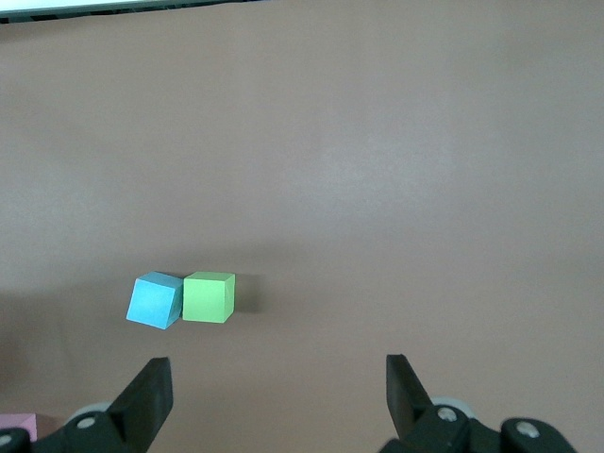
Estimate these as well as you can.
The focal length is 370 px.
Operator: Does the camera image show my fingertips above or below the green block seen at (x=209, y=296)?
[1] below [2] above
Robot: [1]
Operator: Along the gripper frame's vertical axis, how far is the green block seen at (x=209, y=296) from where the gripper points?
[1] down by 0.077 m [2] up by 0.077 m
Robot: [1]
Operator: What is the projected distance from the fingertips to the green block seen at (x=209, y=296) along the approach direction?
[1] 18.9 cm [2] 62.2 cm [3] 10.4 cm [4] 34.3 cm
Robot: [4]
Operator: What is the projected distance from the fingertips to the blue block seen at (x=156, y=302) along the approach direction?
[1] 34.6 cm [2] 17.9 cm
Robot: [1]
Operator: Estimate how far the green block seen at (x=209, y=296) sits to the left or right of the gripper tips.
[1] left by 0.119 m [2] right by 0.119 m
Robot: [1]
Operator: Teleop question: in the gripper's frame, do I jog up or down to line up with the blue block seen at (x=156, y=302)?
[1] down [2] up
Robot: [1]
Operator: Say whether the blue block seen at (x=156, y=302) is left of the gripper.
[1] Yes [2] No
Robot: [1]
